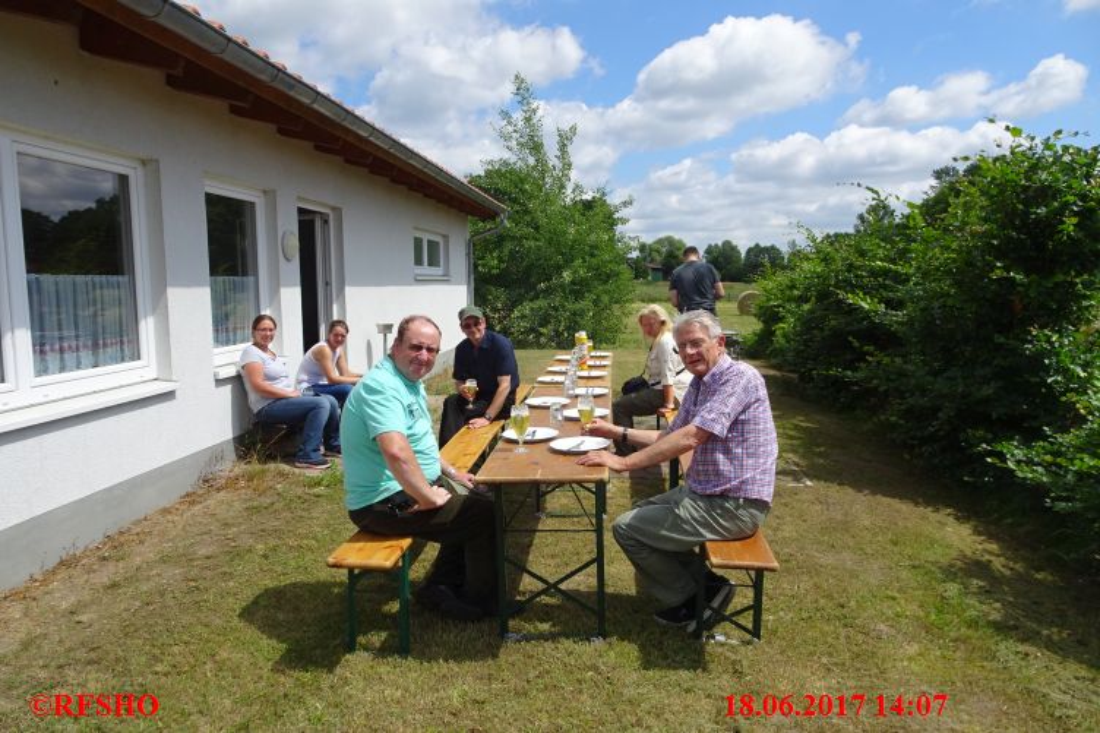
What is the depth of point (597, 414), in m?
4.189
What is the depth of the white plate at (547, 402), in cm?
455.5
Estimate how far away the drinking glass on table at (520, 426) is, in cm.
351.9
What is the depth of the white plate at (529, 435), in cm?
364.7
